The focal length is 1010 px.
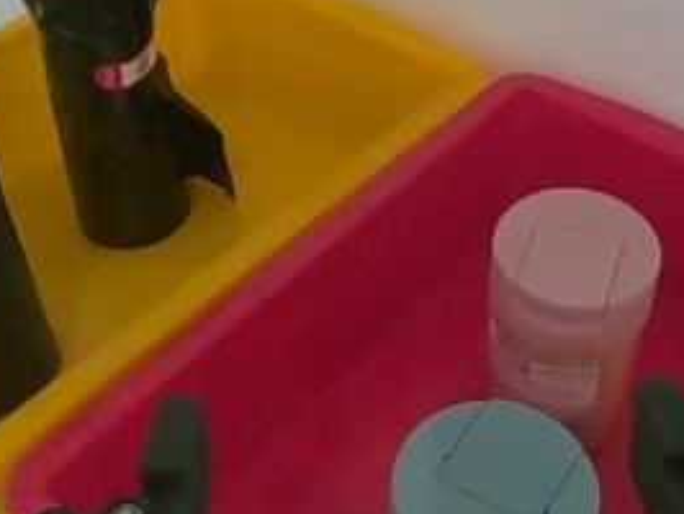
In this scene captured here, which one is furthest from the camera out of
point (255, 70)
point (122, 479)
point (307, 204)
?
point (255, 70)

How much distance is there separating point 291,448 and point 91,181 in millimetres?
129

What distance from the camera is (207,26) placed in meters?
0.477

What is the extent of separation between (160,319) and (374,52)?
165 mm

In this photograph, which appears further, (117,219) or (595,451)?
(117,219)

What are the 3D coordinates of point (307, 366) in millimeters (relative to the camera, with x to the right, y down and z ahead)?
(-11, 36, 343)

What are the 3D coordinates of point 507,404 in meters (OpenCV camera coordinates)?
(0.042, 0.037, 0.255)

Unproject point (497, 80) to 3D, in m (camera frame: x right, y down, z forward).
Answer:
(0.059, -0.067, 0.380)

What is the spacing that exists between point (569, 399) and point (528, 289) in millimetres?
45

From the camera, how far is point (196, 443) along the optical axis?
0.161m

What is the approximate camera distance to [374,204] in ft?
1.093

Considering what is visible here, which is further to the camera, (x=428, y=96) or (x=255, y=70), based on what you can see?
(x=255, y=70)

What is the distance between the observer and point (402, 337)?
14.89 inches

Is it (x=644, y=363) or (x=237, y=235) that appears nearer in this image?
(x=644, y=363)

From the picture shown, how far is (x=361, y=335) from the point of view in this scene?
362mm

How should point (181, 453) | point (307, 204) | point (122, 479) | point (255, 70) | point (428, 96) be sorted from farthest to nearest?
point (255, 70), point (428, 96), point (307, 204), point (122, 479), point (181, 453)

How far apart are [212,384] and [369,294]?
0.240ft

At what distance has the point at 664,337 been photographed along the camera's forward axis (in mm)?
371

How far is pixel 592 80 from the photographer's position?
1.252 ft

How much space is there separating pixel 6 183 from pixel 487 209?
206 mm

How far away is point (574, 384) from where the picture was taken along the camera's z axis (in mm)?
306

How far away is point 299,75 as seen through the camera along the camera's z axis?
45.0 centimetres

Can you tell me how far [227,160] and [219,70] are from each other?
5.9 cm
